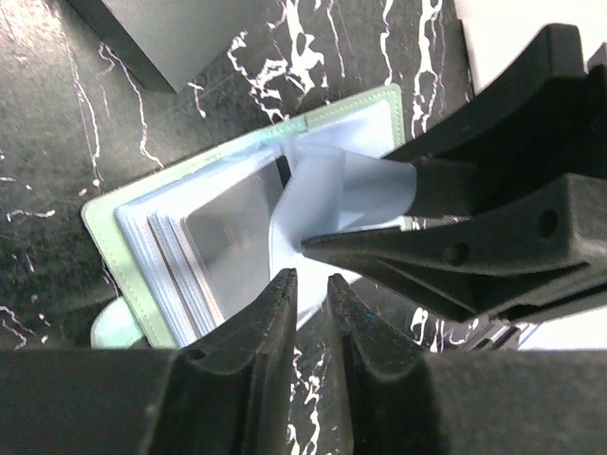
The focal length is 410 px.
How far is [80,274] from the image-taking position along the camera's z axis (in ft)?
0.491

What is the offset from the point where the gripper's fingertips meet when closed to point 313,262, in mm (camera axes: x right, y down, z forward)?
(3, -1, 61)

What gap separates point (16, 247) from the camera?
135 millimetres

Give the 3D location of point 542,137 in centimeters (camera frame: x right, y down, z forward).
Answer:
(8.1, -3.0, 13.5)

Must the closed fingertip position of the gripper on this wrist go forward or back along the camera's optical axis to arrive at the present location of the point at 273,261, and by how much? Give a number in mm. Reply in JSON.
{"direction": "forward", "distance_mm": 43}

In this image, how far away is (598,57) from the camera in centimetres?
12.0

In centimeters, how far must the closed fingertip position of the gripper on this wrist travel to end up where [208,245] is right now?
4.3

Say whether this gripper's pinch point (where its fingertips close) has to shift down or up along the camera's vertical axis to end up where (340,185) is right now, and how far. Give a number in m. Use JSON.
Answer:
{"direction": "up", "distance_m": 0.038}

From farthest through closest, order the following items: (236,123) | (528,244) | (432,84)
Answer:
(432,84)
(236,123)
(528,244)

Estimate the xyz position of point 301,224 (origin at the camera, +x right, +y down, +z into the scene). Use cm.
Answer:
(-0.1, -0.1, 18.9)

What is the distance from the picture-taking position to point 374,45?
21.5 centimetres

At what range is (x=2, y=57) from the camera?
120mm

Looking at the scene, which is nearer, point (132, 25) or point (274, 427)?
point (274, 427)

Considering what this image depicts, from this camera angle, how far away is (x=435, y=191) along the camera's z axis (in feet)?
0.566

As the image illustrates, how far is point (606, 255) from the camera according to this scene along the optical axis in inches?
3.66

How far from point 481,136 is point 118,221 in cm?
13.2

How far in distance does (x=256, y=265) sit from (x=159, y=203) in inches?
2.05

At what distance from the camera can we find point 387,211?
0.624ft

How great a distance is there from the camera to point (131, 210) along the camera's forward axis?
149 millimetres

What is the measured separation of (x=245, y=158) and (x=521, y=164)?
10.7cm

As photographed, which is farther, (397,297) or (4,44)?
(397,297)

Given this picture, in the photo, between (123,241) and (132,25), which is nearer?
(132,25)

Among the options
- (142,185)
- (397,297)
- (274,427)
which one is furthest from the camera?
(397,297)

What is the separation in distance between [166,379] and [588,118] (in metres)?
0.130

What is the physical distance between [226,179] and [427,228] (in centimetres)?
7.9

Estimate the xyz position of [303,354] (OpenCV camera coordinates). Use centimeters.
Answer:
(0.0, 7.7, 24.7)

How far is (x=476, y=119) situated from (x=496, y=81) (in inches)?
0.53
